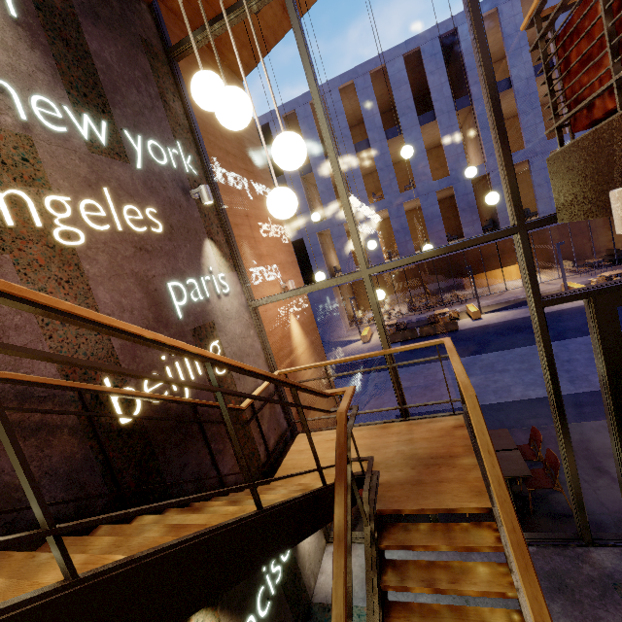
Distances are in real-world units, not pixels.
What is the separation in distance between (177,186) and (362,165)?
22117mm

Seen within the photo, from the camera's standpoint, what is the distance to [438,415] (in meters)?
4.57

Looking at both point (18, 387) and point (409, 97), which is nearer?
point (18, 387)

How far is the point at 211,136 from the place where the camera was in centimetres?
540

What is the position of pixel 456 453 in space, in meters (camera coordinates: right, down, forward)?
(1.74, 1.71, 3.72)

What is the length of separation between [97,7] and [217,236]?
2.88 meters

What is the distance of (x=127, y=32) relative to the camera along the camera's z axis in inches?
159

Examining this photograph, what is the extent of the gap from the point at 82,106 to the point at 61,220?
4.50 ft

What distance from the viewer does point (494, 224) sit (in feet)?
65.2

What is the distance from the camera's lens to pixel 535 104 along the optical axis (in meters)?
16.9

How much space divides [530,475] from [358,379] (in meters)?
9.22

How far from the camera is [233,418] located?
4.15 m

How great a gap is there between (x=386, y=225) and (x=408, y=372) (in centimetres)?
1719

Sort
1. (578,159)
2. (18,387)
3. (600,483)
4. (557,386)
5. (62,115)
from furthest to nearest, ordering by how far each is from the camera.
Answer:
1. (600,483)
2. (557,386)
3. (62,115)
4. (578,159)
5. (18,387)

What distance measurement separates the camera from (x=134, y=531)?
2023 mm

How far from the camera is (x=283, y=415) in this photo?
539 cm

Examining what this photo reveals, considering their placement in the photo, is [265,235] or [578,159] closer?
[578,159]

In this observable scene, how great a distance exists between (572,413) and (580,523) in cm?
435

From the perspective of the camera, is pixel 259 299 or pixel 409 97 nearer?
pixel 259 299

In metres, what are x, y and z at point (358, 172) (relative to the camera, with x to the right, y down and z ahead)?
(3.06, -8.99, 20.19)

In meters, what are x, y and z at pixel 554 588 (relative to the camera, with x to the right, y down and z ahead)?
(3.18, 3.62, 4.06)

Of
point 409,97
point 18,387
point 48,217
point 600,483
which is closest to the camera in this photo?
point 18,387

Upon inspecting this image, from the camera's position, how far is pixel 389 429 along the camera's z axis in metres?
4.64
